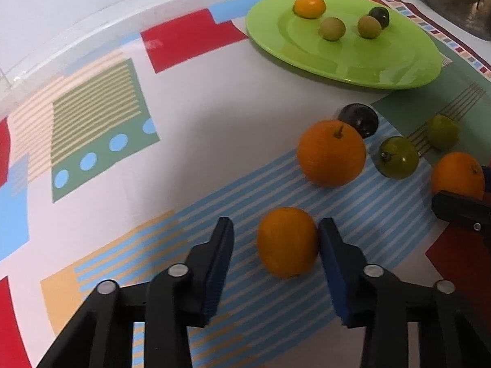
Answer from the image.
Pushing the green plate located at column 403, row 57 to the small orange located at column 331, row 151 moves it, in depth from the camera, closer
The vertical direction in the picture that takes the green plate located at column 403, row 57 to the dark fruit located at column 360, row 116 is down.
Going from the dark fruit located at column 360, row 116 to the small orange located at column 331, row 151 in camera left/right, up/down and forward/back terms: 26 mm to the left, 24 mm down and 27 mm back.
For it to be horizontally centred in the picture, the green plate located at column 403, row 57 would have to travel to the left.
